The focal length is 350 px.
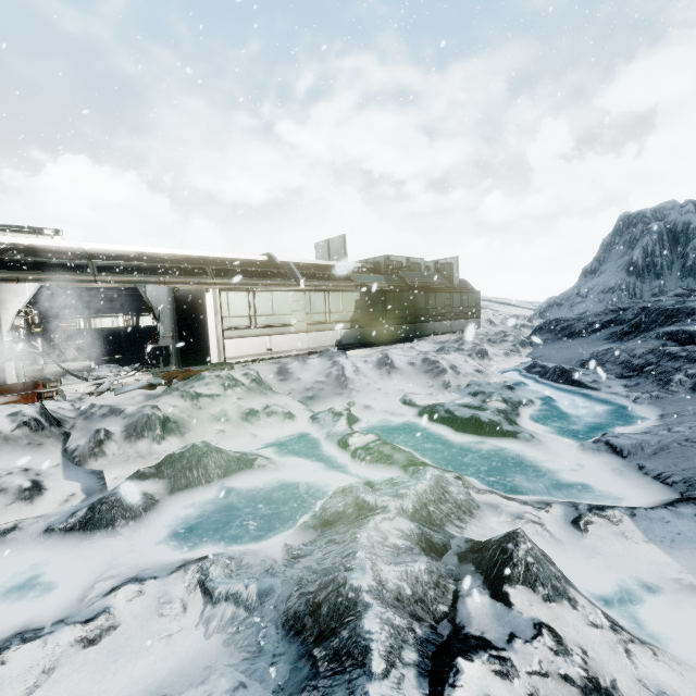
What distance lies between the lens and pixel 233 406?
8688mm

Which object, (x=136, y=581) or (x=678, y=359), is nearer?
(x=136, y=581)

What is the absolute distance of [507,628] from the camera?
2.68 metres

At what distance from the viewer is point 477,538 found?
4184 millimetres

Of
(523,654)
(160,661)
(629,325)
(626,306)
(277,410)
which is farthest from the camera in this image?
(626,306)

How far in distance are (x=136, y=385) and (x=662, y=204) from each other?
43630 mm

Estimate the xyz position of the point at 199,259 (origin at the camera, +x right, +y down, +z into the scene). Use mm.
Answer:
(-6202, -3703, 14539)

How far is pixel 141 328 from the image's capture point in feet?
60.2

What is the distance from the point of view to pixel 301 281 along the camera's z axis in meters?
15.1

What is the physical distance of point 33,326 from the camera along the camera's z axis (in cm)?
1449

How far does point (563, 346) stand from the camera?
58.6 feet

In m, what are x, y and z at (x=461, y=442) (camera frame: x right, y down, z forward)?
(2.44, 2.02, 7.47)

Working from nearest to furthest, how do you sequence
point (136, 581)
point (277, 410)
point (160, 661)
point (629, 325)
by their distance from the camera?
1. point (160, 661)
2. point (136, 581)
3. point (277, 410)
4. point (629, 325)

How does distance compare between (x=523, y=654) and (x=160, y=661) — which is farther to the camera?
(x=160, y=661)

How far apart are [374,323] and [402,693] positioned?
51.8 ft

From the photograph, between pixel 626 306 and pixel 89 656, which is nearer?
pixel 89 656

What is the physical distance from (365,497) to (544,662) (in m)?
2.35

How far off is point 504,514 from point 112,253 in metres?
14.4

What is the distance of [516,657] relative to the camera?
7.92 ft

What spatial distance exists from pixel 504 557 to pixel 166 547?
4.13 m

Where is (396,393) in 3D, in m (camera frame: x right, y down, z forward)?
(1.51, 1.41, 10.84)

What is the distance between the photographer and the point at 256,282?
13969 millimetres

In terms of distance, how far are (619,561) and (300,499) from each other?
421 cm
